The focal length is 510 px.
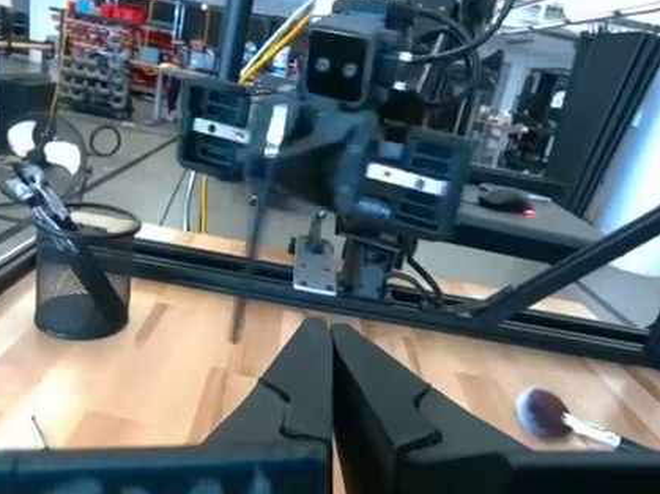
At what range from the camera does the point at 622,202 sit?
372.4 cm

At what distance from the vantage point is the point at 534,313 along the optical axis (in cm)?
64.4

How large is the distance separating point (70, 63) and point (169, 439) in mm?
4750

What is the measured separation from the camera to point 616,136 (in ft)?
12.258

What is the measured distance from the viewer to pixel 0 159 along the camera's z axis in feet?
9.771

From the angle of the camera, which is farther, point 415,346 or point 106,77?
point 106,77

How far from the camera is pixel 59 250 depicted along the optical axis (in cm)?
40.6

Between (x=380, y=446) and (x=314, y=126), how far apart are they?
25.3cm

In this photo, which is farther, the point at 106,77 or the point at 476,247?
the point at 106,77

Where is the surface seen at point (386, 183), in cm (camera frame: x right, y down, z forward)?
(3.3, -3.8, 30.6)

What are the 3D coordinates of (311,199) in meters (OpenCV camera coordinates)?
(-0.011, -0.027, 0.290)

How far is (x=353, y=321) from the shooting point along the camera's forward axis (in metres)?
0.565

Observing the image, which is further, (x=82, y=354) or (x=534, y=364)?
(x=534, y=364)

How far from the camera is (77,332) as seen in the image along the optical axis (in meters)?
0.419

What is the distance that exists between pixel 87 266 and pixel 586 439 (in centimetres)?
44.9

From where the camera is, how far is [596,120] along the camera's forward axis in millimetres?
3712

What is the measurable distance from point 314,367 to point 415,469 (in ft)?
0.090

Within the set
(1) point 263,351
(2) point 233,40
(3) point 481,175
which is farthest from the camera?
(3) point 481,175

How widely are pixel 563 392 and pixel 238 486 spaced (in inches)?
21.84

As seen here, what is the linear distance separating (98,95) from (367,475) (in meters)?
4.977

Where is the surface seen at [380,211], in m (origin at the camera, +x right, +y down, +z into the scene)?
(0.029, -0.021, 0.309)

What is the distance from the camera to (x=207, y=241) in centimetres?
67.9

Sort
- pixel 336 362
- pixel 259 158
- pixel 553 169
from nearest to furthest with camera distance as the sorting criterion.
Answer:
1. pixel 336 362
2. pixel 259 158
3. pixel 553 169
